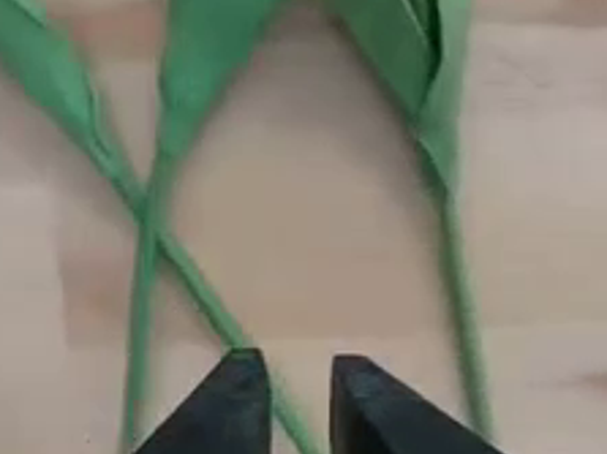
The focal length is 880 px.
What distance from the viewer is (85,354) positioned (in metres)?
0.228

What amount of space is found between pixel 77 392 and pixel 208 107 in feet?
0.272

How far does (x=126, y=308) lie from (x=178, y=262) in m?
0.019

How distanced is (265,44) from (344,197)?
0.043 metres

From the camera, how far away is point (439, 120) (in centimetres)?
21.9

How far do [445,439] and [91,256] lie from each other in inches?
6.21

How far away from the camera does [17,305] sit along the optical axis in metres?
0.225

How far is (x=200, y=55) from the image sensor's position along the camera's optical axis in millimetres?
213

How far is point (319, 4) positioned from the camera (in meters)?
0.217

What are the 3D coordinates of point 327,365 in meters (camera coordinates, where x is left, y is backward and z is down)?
(-0.006, -0.231, 0.036)

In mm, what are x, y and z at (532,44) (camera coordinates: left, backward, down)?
(-55, -221, -44)

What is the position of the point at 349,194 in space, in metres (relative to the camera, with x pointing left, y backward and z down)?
(-0.011, -0.224, -0.008)

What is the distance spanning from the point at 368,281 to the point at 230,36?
0.071 meters

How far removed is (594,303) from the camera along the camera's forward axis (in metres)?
0.231

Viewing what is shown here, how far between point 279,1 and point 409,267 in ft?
0.243

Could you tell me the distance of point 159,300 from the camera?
226 millimetres

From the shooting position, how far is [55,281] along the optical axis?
0.224 meters

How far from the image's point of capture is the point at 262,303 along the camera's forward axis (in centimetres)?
22.8
